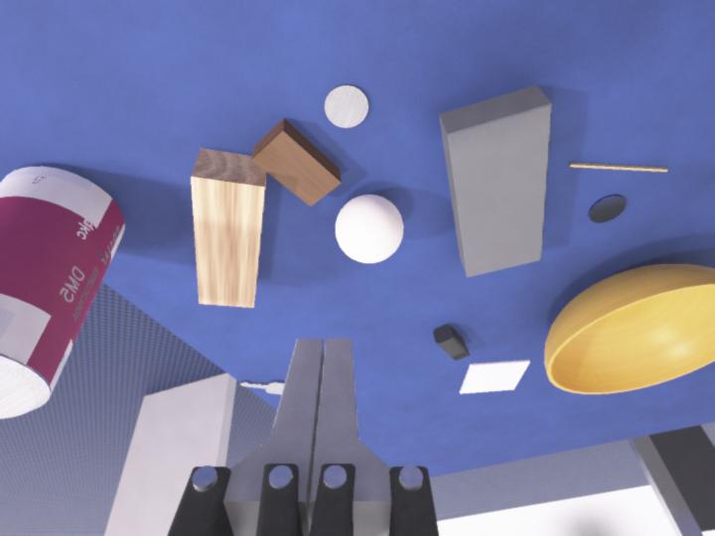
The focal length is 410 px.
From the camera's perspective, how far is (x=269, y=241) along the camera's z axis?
0.956 feet

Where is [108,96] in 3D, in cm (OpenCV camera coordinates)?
(-12.6, -8.7, 21.0)

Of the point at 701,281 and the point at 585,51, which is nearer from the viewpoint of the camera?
the point at 585,51

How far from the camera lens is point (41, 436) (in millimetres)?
1956

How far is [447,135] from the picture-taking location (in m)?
0.217

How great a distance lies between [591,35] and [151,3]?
20.8cm

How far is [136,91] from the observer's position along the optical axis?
0.685 feet

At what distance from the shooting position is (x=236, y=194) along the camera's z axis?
0.226m

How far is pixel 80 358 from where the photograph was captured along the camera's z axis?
1507mm

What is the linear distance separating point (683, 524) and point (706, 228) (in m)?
1.114

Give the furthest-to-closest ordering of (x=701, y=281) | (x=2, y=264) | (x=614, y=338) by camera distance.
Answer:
1. (x=614, y=338)
2. (x=701, y=281)
3. (x=2, y=264)

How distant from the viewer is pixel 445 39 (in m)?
0.202

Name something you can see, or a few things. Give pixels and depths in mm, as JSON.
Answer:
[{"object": "coin", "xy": [346, 105], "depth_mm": 221}, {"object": "can", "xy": [48, 275], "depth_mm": 195}, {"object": "ball", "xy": [369, 228], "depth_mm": 239}, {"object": "block", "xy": [296, 163], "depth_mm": 230}, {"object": "box", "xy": [499, 178], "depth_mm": 238}]

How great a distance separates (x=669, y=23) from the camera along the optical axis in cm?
20.5

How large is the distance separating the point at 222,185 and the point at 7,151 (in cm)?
12.2

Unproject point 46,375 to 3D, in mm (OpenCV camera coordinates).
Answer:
(-138, 48, 183)

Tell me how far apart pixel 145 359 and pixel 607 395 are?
59.64 inches

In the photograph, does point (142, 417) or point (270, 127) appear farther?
point (142, 417)
